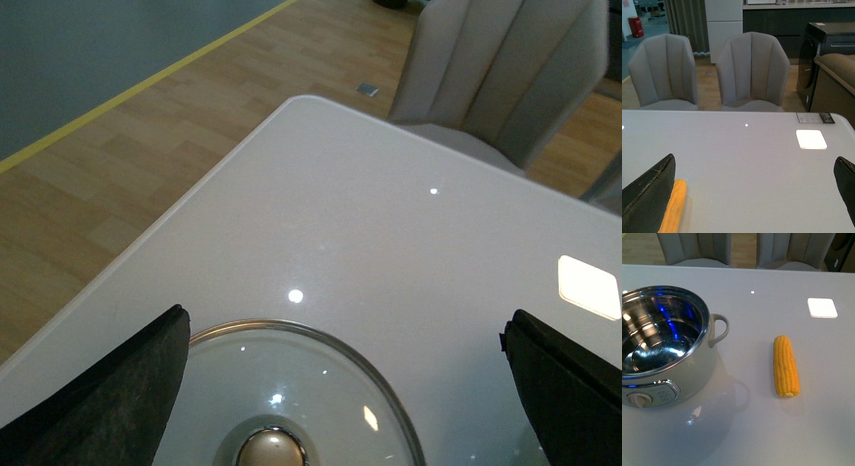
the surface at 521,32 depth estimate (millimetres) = 1052
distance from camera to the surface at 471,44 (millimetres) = 1091
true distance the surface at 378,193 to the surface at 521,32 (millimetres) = 883
